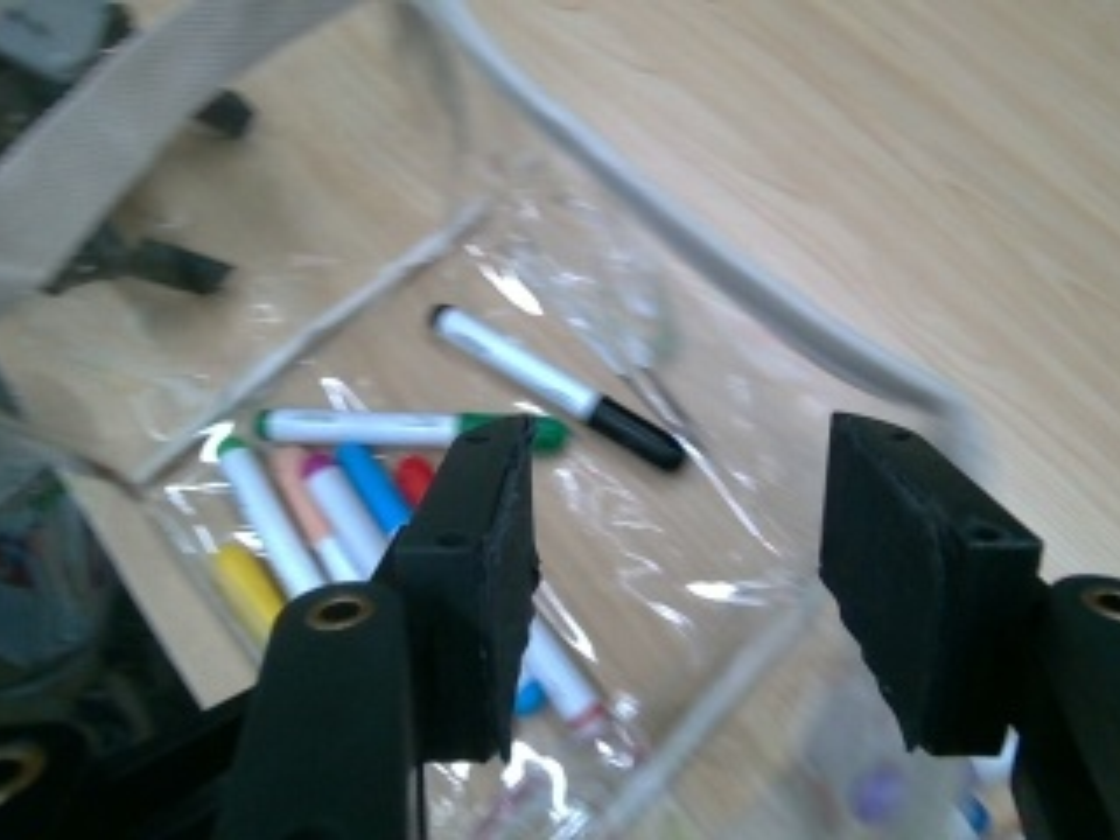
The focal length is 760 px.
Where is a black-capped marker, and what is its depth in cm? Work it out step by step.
Location: (460, 327)
Opposite edges: (432, 313), (682, 461)
Apparent span = √((682 − 432)² + (461 − 313)²) = 291 px
True span ≈ 13.2 cm
Distance from the camera = focal length × true span ÷ apparent span = 760 × 13.2 ÷ 291 = 34.5 cm
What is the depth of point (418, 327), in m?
0.357
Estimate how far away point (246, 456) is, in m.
0.329
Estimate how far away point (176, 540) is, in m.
0.321
